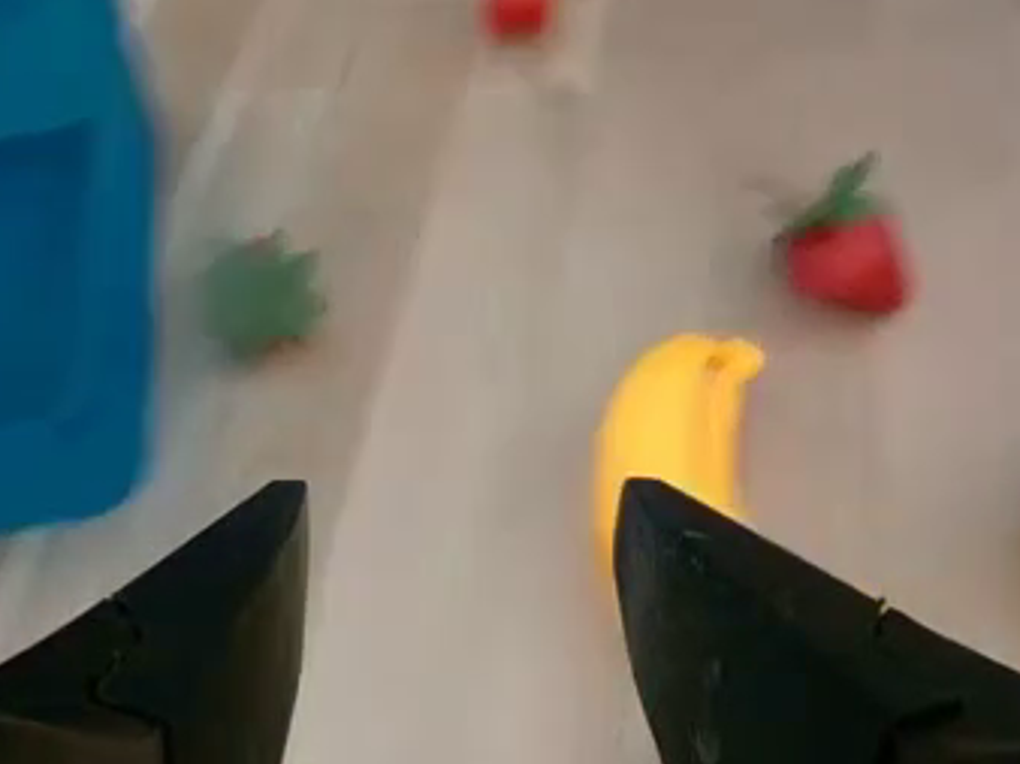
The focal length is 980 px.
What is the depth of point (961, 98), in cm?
31.9
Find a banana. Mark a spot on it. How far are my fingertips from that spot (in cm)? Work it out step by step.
Where the fingertips would meet: at (470, 527), depth ≈ 11.0 cm
Banana: at (668, 424), depth ≈ 23.9 cm
Ahead = object depth - fingertip depth = 23.9 - 11.0 = 12.9 cm
Right of the fingertips ≈ 6.0 cm
Down from the fingertips ≈ -0.3 cm
Straight-line distance = √(ahead² + right² + down²) = √(12.9² + 6.0² + (-0.3)²) = 14.2 cm
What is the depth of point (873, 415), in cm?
26.5
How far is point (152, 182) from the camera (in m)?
0.349
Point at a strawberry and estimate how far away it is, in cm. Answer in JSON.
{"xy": [837, 243], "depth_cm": 27.0}
